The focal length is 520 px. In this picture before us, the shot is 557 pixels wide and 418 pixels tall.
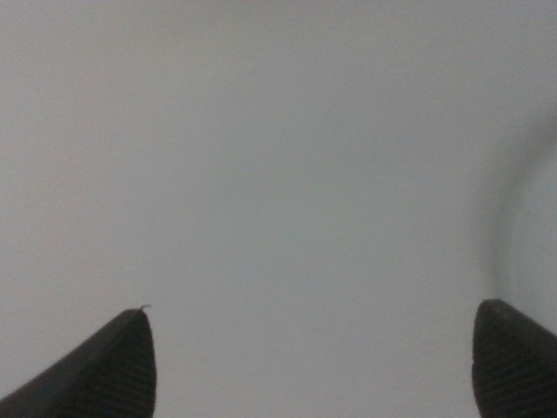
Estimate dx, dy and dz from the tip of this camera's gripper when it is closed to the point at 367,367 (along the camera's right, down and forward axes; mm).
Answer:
(44, 66, 196)

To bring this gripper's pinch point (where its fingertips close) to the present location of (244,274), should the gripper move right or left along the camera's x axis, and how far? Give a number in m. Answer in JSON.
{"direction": "left", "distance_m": 0.030}

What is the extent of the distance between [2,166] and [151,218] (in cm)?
10.1

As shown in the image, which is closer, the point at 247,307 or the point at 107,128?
the point at 247,307

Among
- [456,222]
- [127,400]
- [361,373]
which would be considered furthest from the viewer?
[456,222]

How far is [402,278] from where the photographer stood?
327 millimetres

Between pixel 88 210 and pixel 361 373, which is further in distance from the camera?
pixel 88 210

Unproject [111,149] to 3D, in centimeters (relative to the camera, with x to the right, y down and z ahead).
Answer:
(-10.8, -3.9, 34.8)

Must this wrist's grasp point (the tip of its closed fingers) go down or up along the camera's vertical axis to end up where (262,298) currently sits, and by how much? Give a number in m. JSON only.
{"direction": "down", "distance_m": 0.026}

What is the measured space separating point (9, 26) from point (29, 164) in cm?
10.0

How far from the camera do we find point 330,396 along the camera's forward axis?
310mm

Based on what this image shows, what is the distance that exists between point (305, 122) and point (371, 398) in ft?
0.590

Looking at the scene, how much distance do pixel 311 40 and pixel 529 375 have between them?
312 mm

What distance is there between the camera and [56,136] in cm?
35.0

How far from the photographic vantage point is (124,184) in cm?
34.2

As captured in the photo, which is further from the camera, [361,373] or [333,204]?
[333,204]

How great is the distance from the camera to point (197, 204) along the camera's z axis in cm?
33.8

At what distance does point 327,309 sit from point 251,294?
0.158 feet

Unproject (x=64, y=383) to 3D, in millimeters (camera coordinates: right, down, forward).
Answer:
(-34, 28, 86)

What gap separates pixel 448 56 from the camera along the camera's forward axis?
36.2 cm

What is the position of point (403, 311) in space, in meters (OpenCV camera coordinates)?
(0.077, 0.064, 0.322)

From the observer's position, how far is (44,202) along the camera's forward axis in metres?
0.339

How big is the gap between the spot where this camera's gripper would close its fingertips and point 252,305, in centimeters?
20.7

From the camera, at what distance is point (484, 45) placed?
14.30 inches

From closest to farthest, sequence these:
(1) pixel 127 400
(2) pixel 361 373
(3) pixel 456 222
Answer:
(1) pixel 127 400 < (2) pixel 361 373 < (3) pixel 456 222

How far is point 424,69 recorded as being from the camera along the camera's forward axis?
0.360 metres
